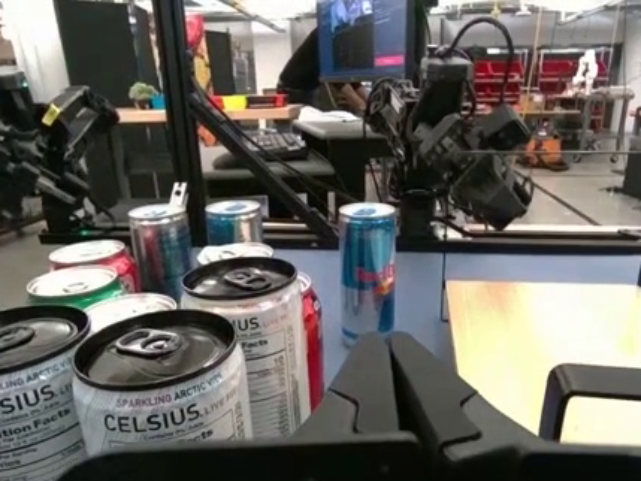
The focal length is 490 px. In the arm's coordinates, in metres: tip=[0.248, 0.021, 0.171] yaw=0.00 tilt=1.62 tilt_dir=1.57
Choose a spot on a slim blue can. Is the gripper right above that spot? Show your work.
Slim blue can: pixel (368, 269)
Where the gripper would land: (392, 466)
Offset right in the image ≈ 0.007 m (measured parallel to the ground, though from here the point appears left of the landing spot)
Offset up in the image ≈ 0.331 m
Image right, in the arm's axes = (cos(yaw), sin(yaw)) = (cos(0.00), sin(0.00)) = (1.000, 0.000)
Image up, in the arm's axes = (-sin(yaw), cos(yaw)) = (0.000, 1.000)
Move = offset right * image right + offset up * image up = 0.007 * (1.000, 0.000) + 0.331 * (0.000, 1.000) = (0.007, 0.331) m
Target = tip + move = (0.248, 0.021) + (0.007, 0.331) = (0.255, 0.352) m
Length of the move = sqrt(0.007^2 + 0.331^2) = 0.331 m
Lined up (within 0.02 m)? 0.331 >= 0.02, so no
